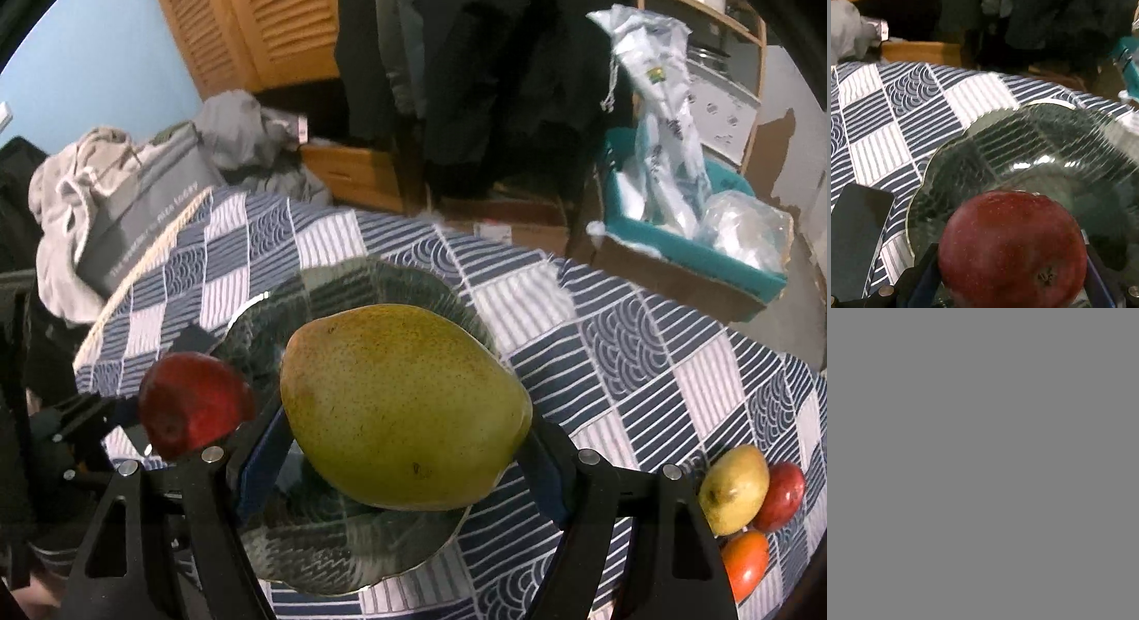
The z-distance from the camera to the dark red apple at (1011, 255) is 68 mm.
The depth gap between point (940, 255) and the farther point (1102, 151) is 126 mm.
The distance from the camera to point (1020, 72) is 739 mm.
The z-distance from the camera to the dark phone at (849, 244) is 179 mm.
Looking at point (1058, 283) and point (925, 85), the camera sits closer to point (1058, 283).
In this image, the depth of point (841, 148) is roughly 253 mm.
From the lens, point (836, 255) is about 170 mm away.
